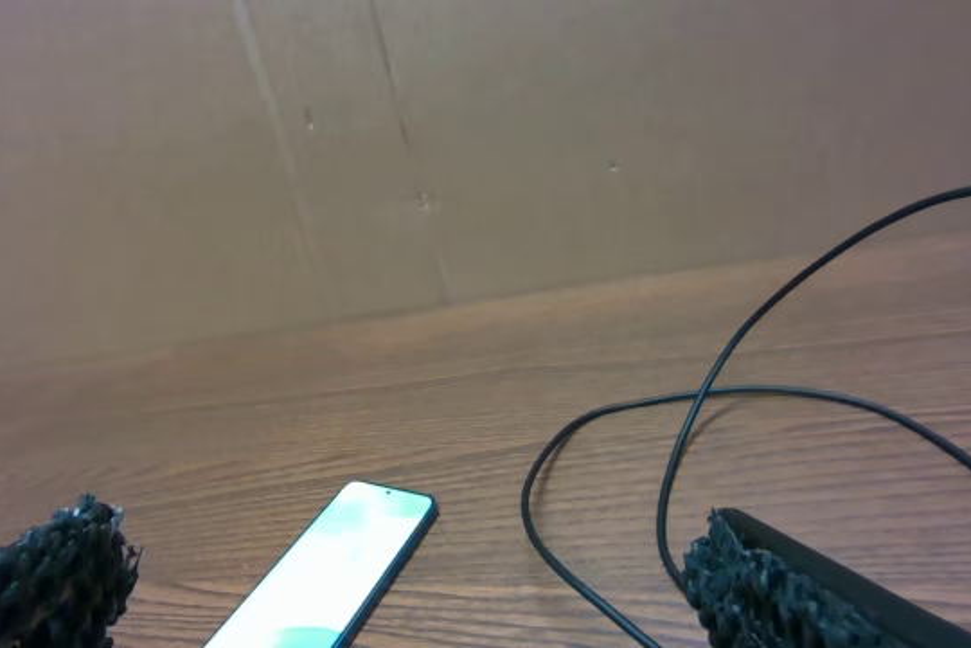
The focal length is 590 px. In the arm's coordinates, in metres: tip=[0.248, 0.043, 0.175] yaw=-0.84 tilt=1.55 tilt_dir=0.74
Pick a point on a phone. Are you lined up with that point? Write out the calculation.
Phone: at (306, 609)
Going straight down, the gripper lands: below the image
Gap right in the image ≈ -0.113 m
Gap up in the image ≈ 0.146 m
Image right, in the arm's axes = (cos(yaw), sin(yaw)) = (cos(-0.84), sin(-0.84)) = (0.667, -0.745)
Image up, in the arm's axes = (-sin(yaw), cos(yaw)) = (0.745, 0.667)
Move = gap right × image right + gap up × image up = -0.113 × (0.667, -0.745) + 0.146 × (0.745, 0.667) = (0.033, 0.182) m
New position = tip + move = (0.248, 0.043) + (0.033, 0.182) = (0.281, 0.225) m
Distance to move = √(0.033² + 0.182²) = 0.185 m
Lined up (within 0.02 m)? 0.185 ≥ 0.02, so no
